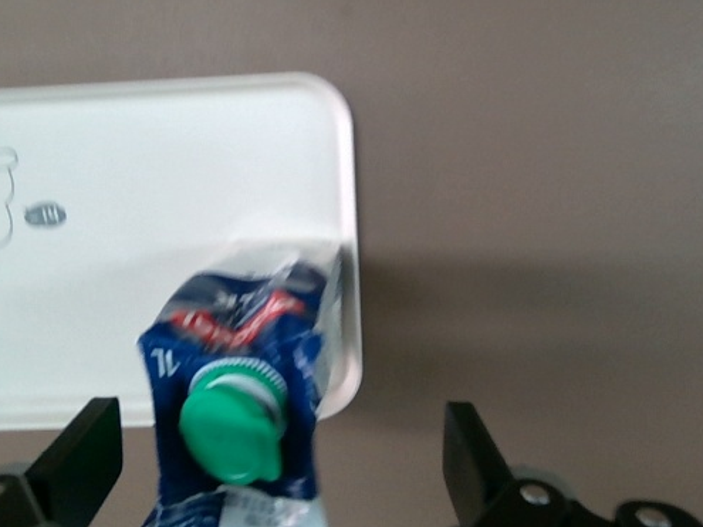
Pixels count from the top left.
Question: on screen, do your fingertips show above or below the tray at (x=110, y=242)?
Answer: Below.

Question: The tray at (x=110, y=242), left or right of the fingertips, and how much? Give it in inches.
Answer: Left 5.0 inches.

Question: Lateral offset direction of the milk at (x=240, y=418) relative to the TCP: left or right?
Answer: Left.

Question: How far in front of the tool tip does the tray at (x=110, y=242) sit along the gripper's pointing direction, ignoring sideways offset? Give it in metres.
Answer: About 0.201 metres.

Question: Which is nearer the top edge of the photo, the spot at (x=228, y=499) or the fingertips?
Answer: The fingertips.

